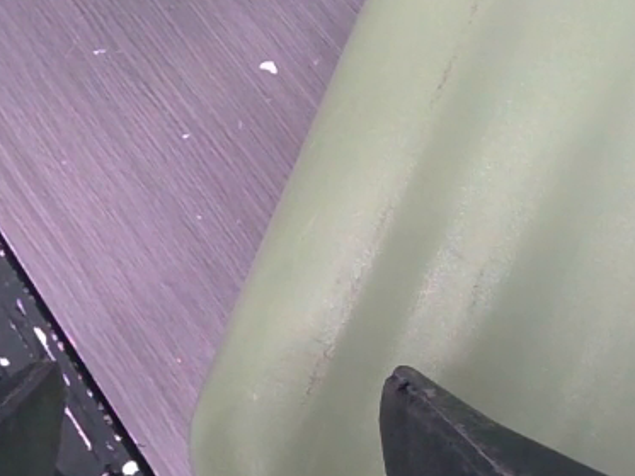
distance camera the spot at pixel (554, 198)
Approximately 177 millimeters.

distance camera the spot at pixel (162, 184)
Approximately 434 millimeters.

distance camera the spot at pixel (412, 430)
Approximately 126 millimeters.

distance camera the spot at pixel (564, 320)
Approximately 174 millimeters.

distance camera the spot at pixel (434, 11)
Approximately 183 millimeters.

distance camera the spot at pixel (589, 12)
Approximately 182 millimeters.

